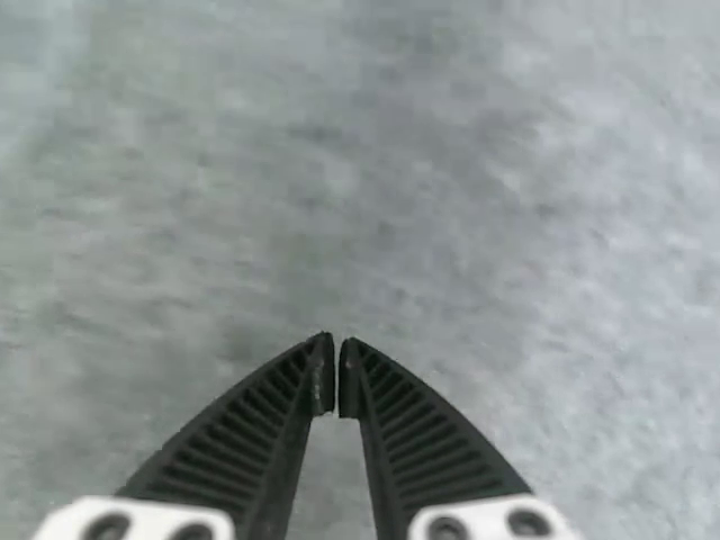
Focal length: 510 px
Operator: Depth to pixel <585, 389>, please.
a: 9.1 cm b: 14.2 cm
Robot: b
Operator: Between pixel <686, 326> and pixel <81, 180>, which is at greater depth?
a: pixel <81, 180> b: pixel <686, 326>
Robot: b
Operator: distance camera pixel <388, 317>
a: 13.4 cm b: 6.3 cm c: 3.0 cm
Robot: a
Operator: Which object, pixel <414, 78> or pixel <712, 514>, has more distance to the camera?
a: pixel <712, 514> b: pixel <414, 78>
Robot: a
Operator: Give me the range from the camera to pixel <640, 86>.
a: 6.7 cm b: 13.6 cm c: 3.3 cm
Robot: b
